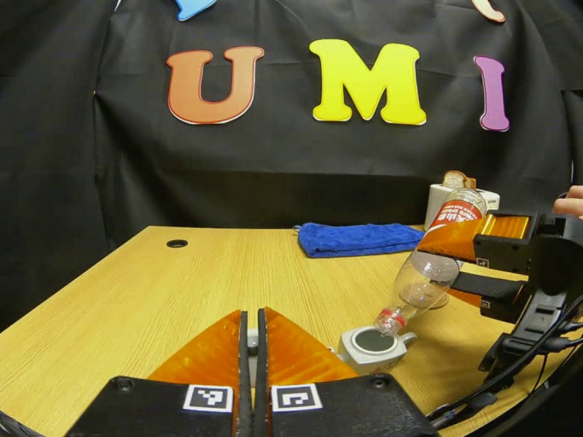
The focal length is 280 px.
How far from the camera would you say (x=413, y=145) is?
709 mm

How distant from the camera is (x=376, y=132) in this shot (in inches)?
27.84

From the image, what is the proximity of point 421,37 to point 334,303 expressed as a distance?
2.958 ft

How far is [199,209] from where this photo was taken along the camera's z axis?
0.773 m

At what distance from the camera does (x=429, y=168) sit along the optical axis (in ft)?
2.379

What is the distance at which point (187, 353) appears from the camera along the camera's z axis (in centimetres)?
9.6

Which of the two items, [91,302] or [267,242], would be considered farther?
[267,242]

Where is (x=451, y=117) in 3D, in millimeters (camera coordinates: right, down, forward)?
(512, -336, 676)

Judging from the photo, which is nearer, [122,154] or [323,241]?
[323,241]

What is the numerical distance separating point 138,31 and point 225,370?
3.488 feet

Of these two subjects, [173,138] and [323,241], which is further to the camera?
[173,138]

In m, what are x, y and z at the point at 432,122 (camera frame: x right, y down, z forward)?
(0.435, -0.312, 0.687)

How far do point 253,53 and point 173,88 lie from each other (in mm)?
279

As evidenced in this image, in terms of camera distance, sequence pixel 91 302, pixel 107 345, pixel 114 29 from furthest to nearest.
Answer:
pixel 114 29
pixel 91 302
pixel 107 345

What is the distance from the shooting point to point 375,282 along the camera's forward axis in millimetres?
459

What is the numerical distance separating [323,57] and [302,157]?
13.89 inches

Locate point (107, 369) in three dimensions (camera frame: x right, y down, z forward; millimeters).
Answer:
(-184, 189, 192)

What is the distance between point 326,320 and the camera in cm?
35.0

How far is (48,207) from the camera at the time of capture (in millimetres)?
518

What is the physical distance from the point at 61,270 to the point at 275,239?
2.116 ft

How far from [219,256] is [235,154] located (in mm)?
343

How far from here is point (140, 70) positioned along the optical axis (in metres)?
0.644

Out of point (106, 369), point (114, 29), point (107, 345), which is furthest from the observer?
point (114, 29)
